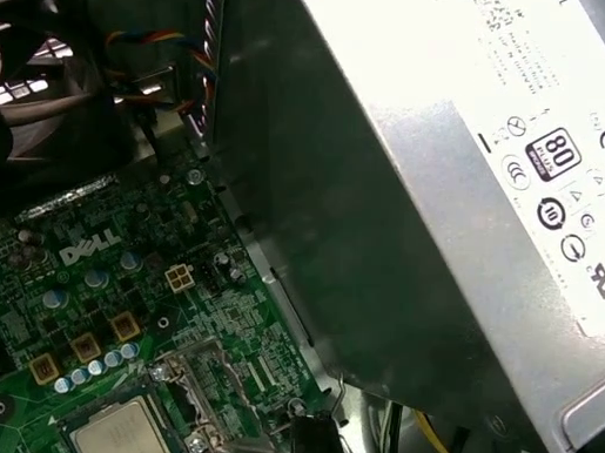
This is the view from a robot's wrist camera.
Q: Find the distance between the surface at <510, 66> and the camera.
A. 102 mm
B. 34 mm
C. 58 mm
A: A. 102 mm
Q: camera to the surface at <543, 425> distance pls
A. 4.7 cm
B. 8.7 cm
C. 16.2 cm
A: B. 8.7 cm
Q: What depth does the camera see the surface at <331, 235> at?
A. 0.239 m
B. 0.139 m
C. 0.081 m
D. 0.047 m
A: B. 0.139 m
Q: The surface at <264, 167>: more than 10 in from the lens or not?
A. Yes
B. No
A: B. No
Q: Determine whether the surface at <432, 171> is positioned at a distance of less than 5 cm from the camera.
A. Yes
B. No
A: B. No
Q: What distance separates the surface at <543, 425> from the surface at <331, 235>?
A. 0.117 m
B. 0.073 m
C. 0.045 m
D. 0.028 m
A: B. 0.073 m
